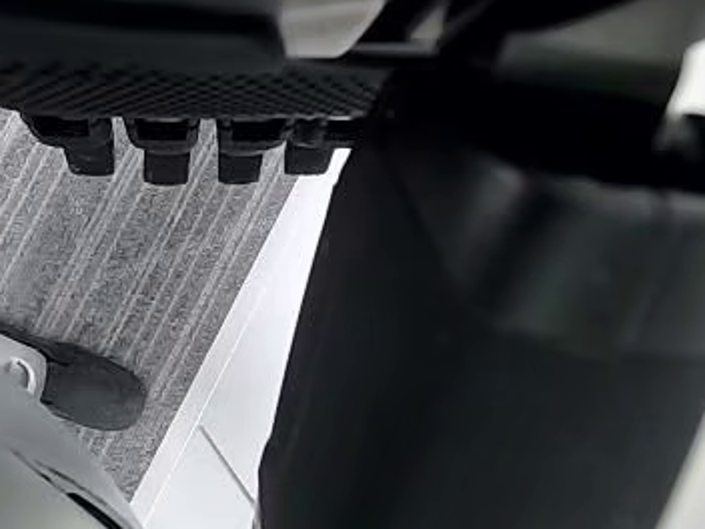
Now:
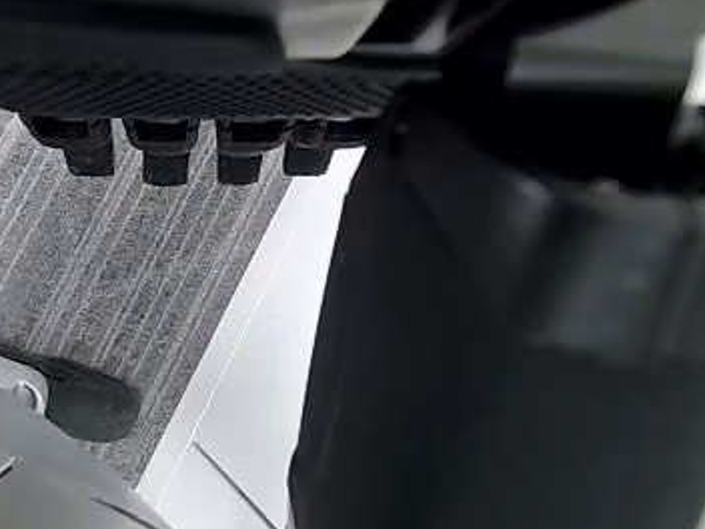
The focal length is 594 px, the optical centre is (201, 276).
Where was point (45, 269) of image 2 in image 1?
[53, 249]
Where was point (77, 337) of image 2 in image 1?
[86, 318]
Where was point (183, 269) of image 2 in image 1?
[195, 249]
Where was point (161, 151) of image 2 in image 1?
on the gripper
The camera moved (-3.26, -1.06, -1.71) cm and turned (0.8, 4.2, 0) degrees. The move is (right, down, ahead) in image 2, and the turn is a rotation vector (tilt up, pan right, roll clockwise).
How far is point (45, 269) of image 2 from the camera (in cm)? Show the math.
Match in image 1: (53, 249)
Lens distortion: small
Without the rotation = (53, 249) rotated by (-0.8, -4.2, 0) degrees = (6, 257)
Shift in x = 6 − 45 = -39 px
Pixels from centre = 6 − 201 = -195 px
Depth = (focal length × move right − pixels from centre × move ahead) / shift = (594 × (-3.26) − (-195) × (-1.71)) / (-39) = (-1936.44 − 333.45) / (-39) = -2269.89 / (-39) = 58.2 cm
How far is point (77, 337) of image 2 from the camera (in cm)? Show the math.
Match in image 1: (86, 318)
Lens distortion: small
Without the rotation = (86, 318) rotated by (-0.8, -4.2, 0) degrees = (40, 327)
Shift in x = 40 − 77 = -37 px
Pixels from centre = 40 − 201 = -161 px
Depth = (focal length × move right − pixels from centre × move ahead) / shift = (594 × (-3.26) − (-161) × (-1.71)) / (-37) = (-1936.44 − 275.31) / (-37) = -2211.75 / (-37) = 59.8 cm
